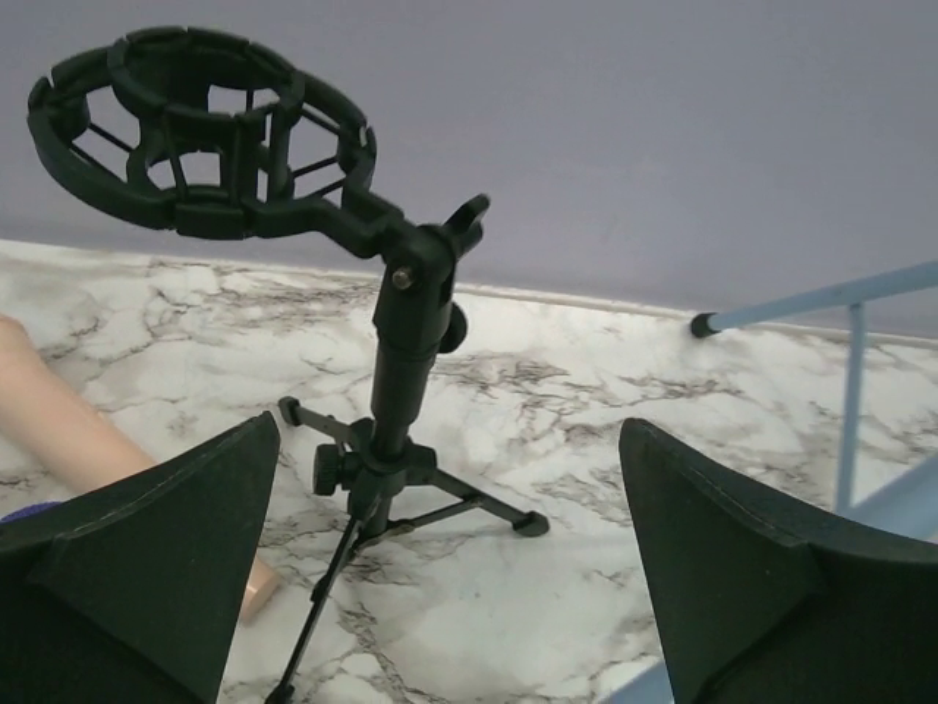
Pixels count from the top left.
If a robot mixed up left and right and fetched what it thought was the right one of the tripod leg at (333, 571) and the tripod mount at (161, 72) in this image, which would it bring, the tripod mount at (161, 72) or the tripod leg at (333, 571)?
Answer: the tripod mount
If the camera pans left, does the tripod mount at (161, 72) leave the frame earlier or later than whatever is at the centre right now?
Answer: later
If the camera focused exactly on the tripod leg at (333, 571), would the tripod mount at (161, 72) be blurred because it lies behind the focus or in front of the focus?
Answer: in front of the focus
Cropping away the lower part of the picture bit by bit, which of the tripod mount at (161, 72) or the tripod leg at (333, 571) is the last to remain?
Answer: the tripod mount
